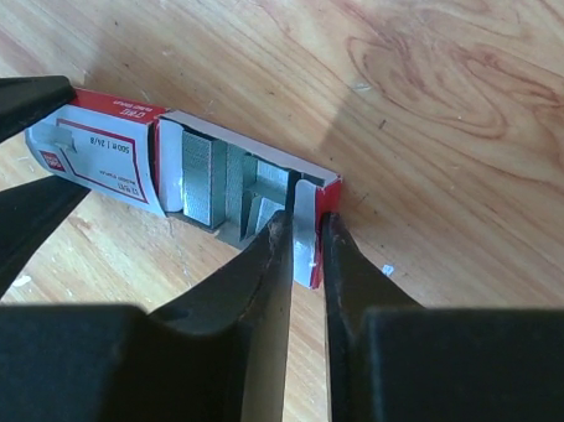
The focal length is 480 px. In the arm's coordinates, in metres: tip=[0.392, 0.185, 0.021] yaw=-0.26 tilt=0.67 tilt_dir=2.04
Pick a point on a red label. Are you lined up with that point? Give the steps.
Red label: pixel (98, 102)
Spot straight below the gripper: (320, 213)
Gap right in the picture ≈ -0.090 m
Gap up in the picture ≈ 0.027 m
Picture right, in the arm's axes = (cos(yaw), sin(yaw)) = (cos(-0.26), sin(-0.26)) = (0.966, -0.257)
Picture up, in the arm's axes = (-sin(yaw), cos(yaw)) = (0.257, 0.966)
Move = gap right × picture right + gap up × picture up = -0.090 × (0.966, -0.257) + 0.027 × (0.257, 0.966) = (-0.080, 0.049) m
New position = tip + move = (0.392, 0.185) + (-0.080, 0.049) = (0.312, 0.234) m
Distance to move = √((-0.080)² + 0.049²) = 0.094 m
Lined up (within 0.02 m)? 0.094 ≥ 0.02, so no
